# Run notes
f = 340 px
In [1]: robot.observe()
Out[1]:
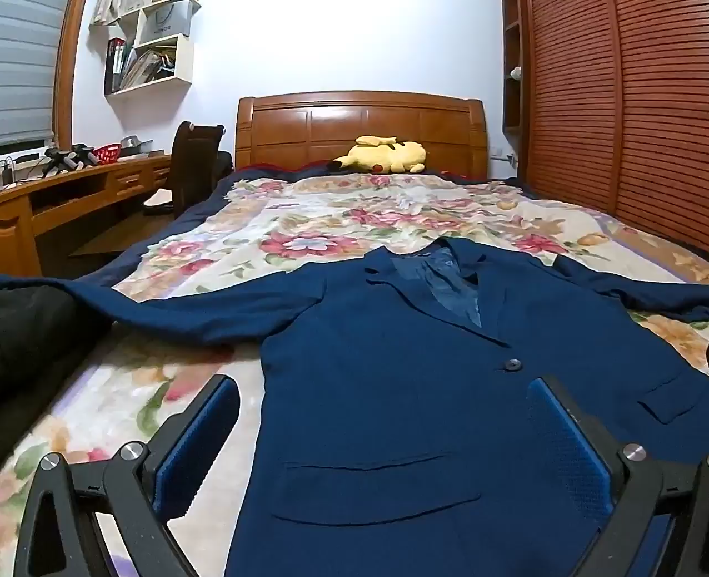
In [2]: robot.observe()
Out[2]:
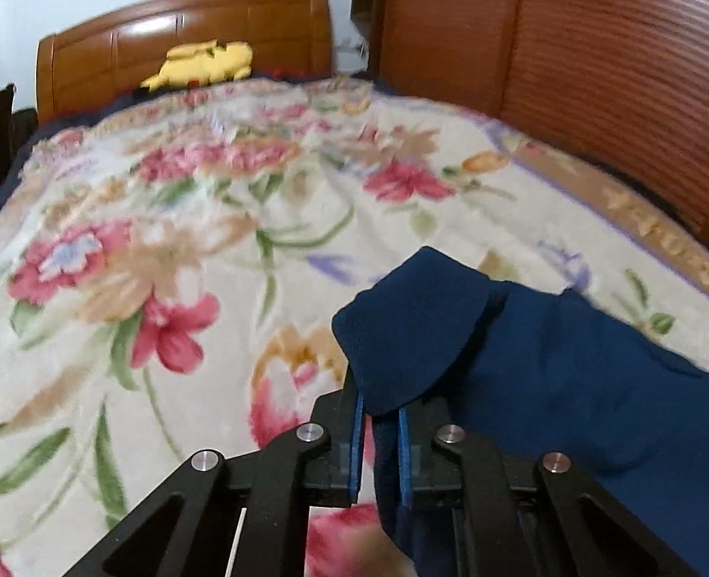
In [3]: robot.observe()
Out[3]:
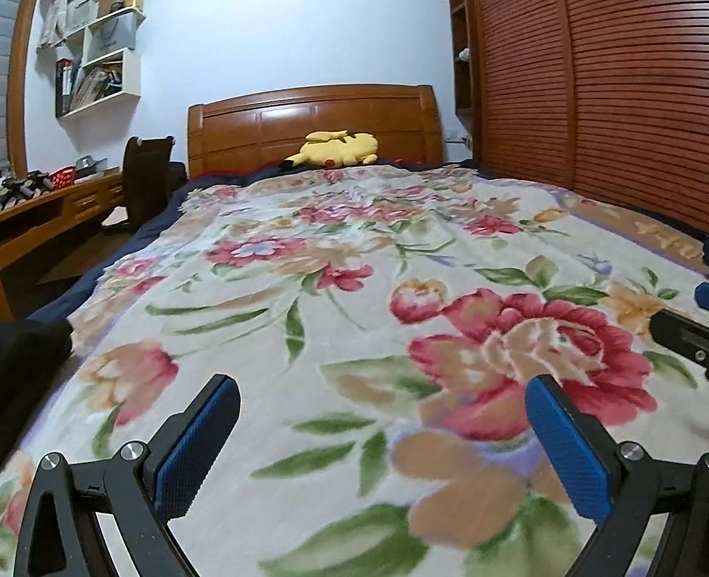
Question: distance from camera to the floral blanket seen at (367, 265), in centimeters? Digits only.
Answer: 55.3

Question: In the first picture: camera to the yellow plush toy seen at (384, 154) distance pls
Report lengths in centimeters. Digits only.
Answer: 155.5

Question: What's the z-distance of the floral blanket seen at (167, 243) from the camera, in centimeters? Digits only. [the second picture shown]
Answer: 36.7

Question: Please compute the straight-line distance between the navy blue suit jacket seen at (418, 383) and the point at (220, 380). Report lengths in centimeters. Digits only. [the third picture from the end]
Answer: 21.3

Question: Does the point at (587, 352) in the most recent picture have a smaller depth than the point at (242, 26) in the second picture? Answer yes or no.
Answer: Yes.

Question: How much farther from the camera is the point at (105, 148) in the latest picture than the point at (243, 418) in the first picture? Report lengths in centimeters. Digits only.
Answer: 130.0

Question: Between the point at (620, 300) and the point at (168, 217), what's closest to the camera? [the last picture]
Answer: point at (620, 300)

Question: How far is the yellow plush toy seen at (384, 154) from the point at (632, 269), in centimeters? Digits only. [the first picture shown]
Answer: 126.8

